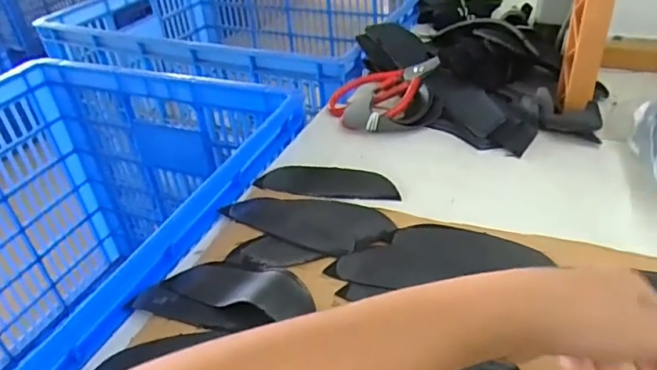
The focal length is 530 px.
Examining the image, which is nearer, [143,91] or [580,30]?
[580,30]

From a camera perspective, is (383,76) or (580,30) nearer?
(580,30)

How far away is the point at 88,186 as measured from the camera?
3.038 ft

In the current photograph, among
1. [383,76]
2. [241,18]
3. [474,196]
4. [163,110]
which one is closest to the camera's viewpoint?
[474,196]

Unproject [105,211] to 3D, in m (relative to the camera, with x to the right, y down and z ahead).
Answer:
(-0.411, 0.048, 0.969)

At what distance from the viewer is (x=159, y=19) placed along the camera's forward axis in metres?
1.246

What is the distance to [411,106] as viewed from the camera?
2.015 feet

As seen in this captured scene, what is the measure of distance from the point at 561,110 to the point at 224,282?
0.422m

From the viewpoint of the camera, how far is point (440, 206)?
481mm

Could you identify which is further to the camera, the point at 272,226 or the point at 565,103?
the point at 565,103

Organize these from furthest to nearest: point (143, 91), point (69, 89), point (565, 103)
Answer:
1. point (69, 89)
2. point (143, 91)
3. point (565, 103)

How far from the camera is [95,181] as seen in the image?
0.938 meters

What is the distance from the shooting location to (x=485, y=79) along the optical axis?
0.602 meters

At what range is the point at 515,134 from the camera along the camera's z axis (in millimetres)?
549

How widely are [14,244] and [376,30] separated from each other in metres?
0.639

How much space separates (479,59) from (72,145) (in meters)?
0.671

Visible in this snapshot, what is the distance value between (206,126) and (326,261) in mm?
381

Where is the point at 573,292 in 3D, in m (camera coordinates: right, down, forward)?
(0.110, 0.048, 0.236)

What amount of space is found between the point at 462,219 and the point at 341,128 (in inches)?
8.40

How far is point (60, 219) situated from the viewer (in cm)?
89.0

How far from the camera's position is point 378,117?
583 mm

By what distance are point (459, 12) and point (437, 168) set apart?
41.5 cm

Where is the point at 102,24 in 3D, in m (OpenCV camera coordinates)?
(-0.470, -0.333, 1.091)
